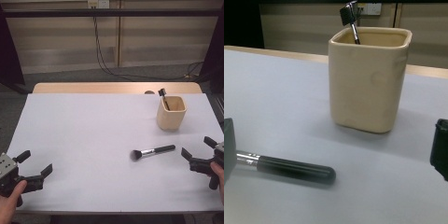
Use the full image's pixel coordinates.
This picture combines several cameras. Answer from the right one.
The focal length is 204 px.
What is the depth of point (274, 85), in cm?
38.0
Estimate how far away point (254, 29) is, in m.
1.358
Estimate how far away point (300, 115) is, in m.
0.295
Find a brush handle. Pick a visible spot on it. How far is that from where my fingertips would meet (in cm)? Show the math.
Where the fingertips would meet: at (330, 123), depth ≈ 11.2 cm
Brush handle: at (294, 169), depth ≈ 19.9 cm
Forward = object depth − fingertip depth = 19.9 − 11.2 = 8.7 cm
Right of the fingertips ≈ -2.8 cm
Down from the fingertips ≈ 5.0 cm
Straight-line distance = √(forward² + right² + down²) = √(8.7² + (-2.8)² + 5.0²) = 10.4 cm
